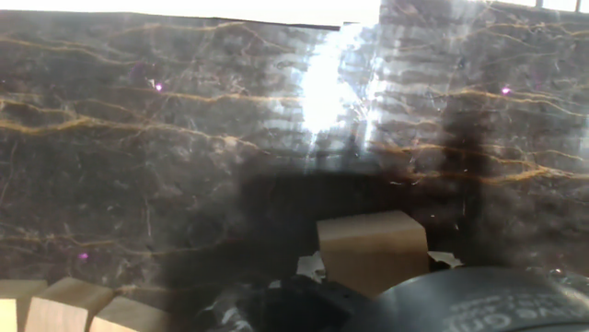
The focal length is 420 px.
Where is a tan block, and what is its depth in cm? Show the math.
Position in the image: (127, 316)
Edge pixels: (98, 314), (167, 314)
Size in the image = 167 - 98 = 69 px
True size ≈ 3.7 cm
Depth = focal length * true size / size in the image = 420 * 3.7 / 69 = 22.5 cm
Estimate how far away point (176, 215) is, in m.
0.237
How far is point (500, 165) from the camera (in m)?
0.235
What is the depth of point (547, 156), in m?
0.235
